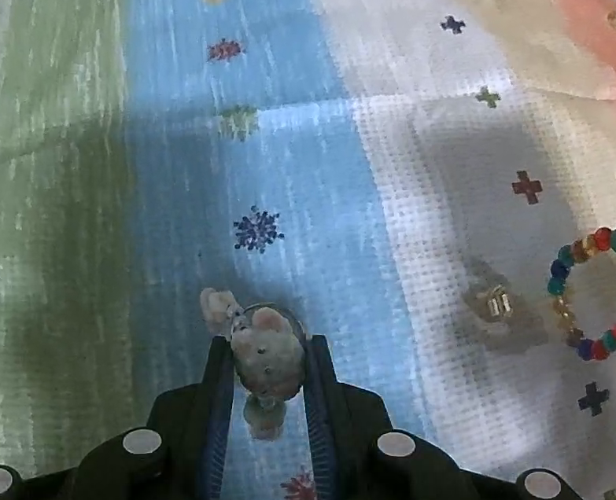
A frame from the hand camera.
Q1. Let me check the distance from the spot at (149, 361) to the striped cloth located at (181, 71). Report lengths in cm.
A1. 15.5 centimetres

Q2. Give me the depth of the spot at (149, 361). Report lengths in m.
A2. 0.187 metres

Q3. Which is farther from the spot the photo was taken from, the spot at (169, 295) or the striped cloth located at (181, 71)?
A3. The striped cloth located at (181, 71)

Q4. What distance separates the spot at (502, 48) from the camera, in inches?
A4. 10.8 inches

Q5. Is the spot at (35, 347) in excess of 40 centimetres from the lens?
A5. No

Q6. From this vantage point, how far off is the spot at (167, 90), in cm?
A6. 23.9 centimetres

